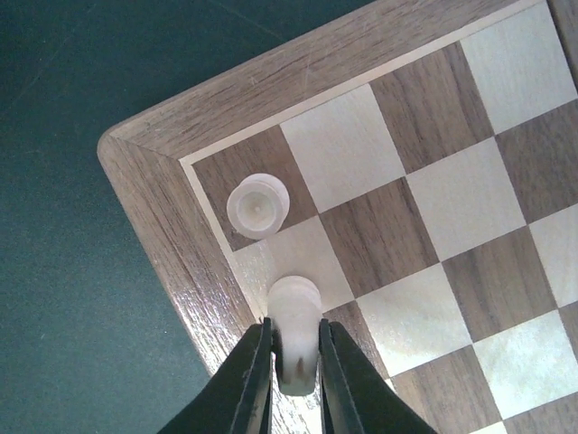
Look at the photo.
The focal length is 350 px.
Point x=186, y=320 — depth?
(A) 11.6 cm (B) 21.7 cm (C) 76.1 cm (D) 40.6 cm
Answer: (A) 11.6 cm
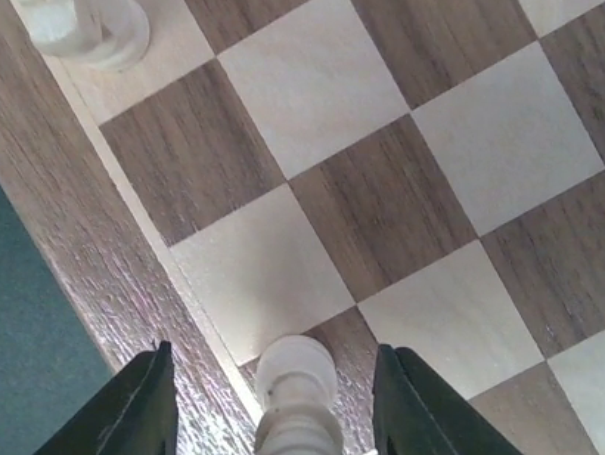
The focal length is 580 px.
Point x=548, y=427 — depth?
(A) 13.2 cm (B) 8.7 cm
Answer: (A) 13.2 cm
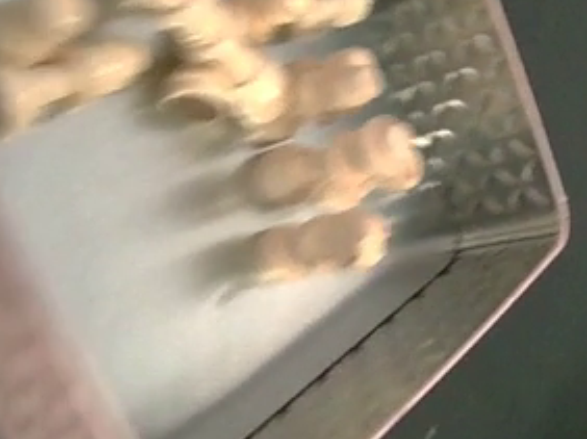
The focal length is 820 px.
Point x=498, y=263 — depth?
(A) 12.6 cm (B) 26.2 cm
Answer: (B) 26.2 cm
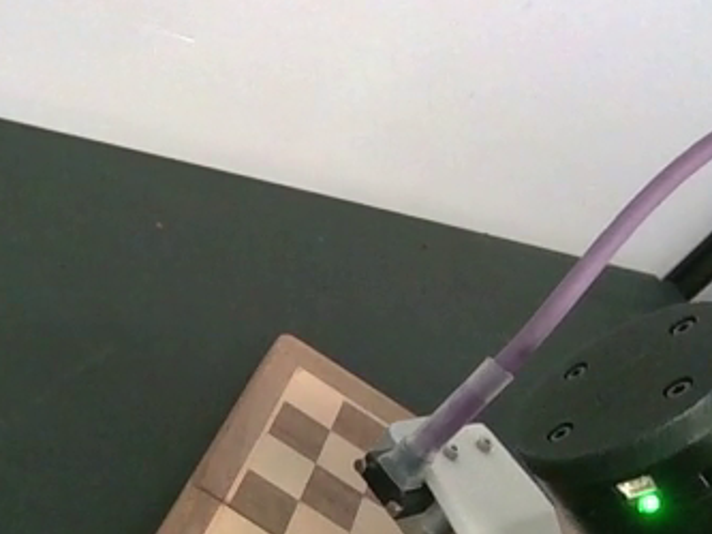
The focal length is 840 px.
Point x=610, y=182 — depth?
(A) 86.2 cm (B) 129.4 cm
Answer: (A) 86.2 cm
